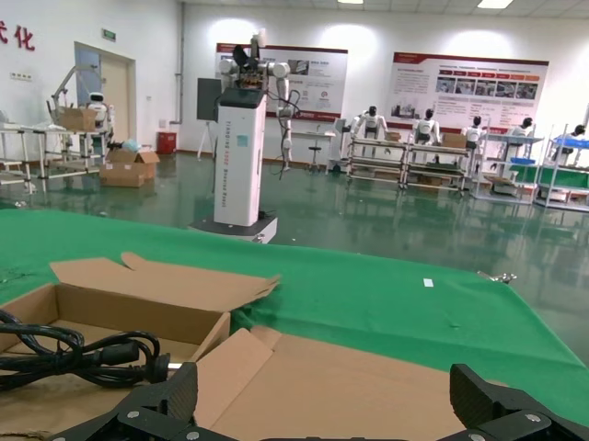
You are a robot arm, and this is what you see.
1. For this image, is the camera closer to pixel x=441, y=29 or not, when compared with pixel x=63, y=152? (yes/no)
no
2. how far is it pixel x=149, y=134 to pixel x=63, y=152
Around 6.4 feet.
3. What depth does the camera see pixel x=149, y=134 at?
Pixel x=149, y=134 sits about 22.0 feet away.
